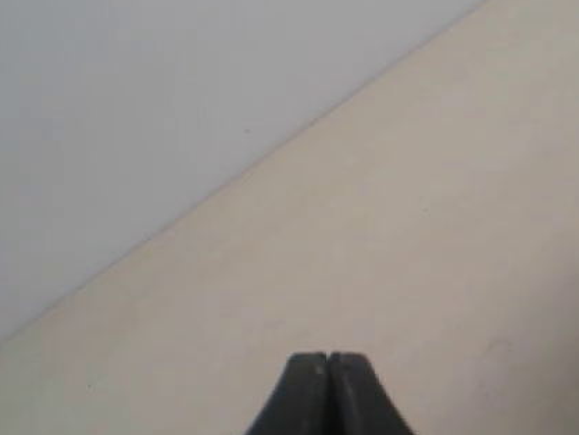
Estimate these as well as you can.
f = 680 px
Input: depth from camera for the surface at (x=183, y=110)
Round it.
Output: About 66 centimetres.
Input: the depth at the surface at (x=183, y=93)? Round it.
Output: About 65 centimetres.
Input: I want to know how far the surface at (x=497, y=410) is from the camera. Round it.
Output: About 32 centimetres.
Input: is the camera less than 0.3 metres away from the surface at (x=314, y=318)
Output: No.
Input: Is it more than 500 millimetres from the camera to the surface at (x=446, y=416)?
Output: No.
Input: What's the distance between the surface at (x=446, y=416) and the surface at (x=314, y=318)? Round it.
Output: About 14 centimetres.
